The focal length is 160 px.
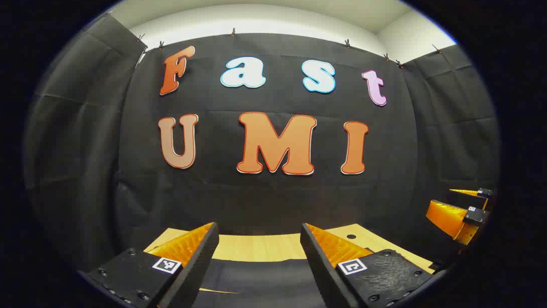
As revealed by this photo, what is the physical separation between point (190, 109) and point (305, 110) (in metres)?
0.661

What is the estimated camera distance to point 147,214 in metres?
0.753

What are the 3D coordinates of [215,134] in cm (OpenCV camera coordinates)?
(-31.0, -12.1, 81.8)

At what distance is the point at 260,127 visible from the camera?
2.680 ft

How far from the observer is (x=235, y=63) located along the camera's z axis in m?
0.849

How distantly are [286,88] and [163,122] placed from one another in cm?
77.5

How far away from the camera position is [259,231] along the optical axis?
0.811 metres

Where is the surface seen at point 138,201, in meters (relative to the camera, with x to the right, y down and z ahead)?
(-0.874, 0.351, 0.733)

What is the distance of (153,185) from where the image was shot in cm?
79.1

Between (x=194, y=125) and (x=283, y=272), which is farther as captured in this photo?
(x=194, y=125)

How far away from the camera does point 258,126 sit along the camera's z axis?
2.678 feet

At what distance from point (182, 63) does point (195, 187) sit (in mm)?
947

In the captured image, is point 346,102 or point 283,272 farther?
point 346,102

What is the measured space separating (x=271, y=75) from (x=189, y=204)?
97.7 centimetres

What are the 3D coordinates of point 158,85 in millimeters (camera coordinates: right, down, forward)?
(-780, -548, 804)

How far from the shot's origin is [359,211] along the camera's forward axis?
0.816 metres

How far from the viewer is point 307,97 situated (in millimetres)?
847

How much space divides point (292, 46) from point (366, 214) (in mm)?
1324

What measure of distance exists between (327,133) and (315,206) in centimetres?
44.0

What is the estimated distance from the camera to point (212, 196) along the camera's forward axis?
799 millimetres

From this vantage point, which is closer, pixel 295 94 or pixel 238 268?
pixel 238 268
